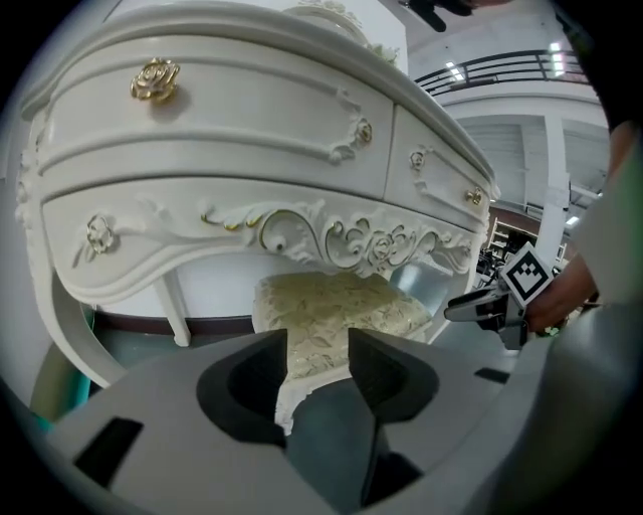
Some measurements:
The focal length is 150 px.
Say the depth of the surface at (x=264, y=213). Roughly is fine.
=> about 103 mm
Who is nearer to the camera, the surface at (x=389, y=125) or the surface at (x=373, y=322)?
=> the surface at (x=389, y=125)
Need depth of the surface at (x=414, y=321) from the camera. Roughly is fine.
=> about 240 mm
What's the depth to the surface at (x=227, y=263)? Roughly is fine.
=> about 496 mm
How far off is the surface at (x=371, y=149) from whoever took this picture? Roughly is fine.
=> about 118 mm
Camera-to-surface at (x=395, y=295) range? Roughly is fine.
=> about 296 mm
